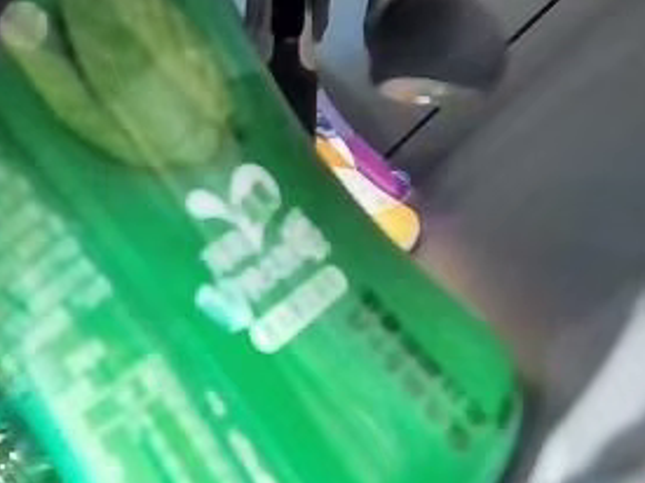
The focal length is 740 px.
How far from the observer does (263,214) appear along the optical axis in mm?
76

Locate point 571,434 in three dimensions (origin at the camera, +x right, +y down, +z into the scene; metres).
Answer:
(0.021, 0.017, 0.071)

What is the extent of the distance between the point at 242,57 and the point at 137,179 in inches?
0.73

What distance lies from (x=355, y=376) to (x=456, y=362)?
0.01 m

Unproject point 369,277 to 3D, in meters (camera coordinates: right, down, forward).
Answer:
(0.005, 0.004, 0.078)

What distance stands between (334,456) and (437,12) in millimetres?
70

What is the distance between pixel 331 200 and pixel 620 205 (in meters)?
0.04

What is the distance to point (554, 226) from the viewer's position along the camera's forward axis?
112 millimetres

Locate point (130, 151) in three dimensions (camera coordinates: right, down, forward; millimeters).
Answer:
(-20, -9, 75)

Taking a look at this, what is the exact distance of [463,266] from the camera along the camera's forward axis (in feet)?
0.44

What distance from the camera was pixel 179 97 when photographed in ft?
0.25

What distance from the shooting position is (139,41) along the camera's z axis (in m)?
0.07

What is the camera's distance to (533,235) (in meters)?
0.12

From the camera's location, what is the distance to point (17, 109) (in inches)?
2.87

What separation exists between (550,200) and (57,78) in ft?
0.27

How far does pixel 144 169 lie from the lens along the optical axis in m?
0.07

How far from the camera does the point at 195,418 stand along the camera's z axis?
7.4 centimetres

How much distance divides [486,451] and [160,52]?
51 millimetres
